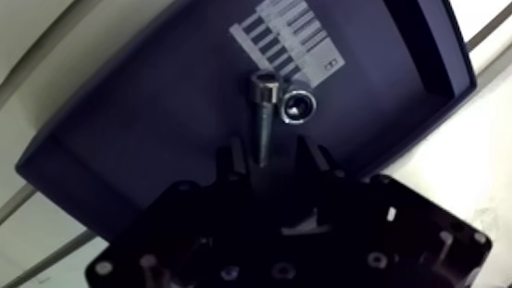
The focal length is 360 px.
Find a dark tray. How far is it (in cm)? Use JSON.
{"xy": [130, 140], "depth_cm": 17.8}
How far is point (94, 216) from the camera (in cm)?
17.4
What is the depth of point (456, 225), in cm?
9.8
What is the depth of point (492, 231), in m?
0.244
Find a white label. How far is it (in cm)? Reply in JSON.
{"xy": [281, 35], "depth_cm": 15.8}
